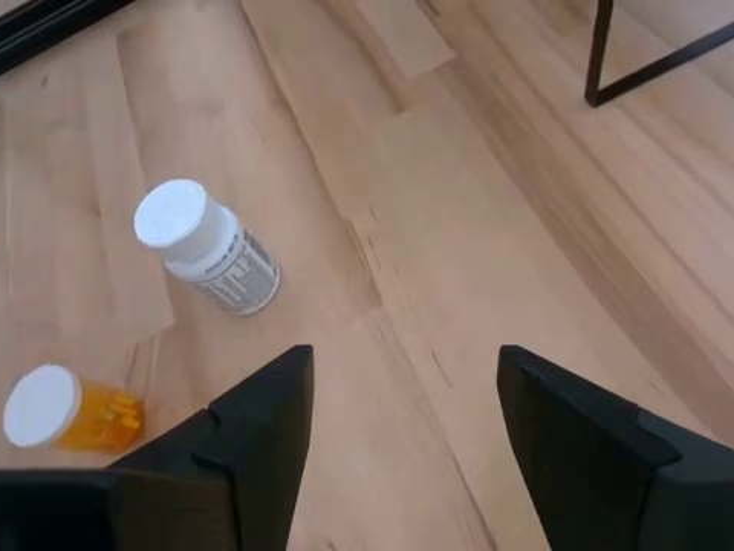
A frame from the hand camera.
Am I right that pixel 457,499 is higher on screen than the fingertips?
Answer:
No
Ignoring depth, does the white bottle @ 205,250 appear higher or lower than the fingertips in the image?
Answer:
Higher
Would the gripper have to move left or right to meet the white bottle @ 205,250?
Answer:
Left
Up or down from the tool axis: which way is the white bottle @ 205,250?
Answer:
Down
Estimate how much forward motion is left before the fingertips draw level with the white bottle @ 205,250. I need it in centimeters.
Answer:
~16.5 cm
